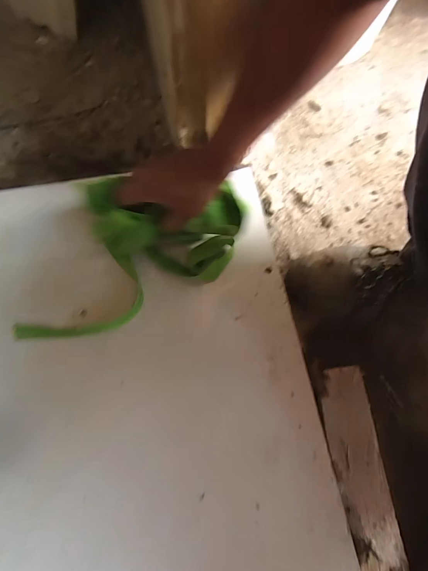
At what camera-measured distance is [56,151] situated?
51.9cm

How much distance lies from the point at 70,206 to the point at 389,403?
1.799 feet

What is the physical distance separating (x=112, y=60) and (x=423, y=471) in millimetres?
852

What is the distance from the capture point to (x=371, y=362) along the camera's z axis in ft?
1.550

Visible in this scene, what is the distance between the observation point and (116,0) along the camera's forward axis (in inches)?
25.34

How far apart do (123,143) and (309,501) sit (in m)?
0.603

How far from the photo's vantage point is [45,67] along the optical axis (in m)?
0.607

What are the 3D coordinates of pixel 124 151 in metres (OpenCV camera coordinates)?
(-0.158, -0.235, 0.533)

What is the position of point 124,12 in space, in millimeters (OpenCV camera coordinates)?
(-196, -598, 664)

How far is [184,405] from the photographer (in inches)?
14.81

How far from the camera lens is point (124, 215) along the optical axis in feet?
1.183

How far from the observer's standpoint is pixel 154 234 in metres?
0.385

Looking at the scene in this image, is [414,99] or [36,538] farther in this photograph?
[414,99]

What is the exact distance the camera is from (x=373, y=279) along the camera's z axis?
42.1cm

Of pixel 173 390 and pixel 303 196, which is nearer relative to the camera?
pixel 173 390

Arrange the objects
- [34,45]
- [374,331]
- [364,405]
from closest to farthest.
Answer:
1. [364,405]
2. [374,331]
3. [34,45]

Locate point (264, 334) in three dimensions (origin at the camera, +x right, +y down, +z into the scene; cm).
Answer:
(6.7, 6.6, 40.8)

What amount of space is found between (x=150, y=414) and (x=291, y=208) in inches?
15.59

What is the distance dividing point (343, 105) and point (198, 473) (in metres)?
0.703

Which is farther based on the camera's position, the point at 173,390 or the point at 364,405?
the point at 364,405

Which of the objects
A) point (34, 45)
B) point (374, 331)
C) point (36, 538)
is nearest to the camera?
point (36, 538)

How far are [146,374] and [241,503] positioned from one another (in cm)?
18.3

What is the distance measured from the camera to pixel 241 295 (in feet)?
1.385
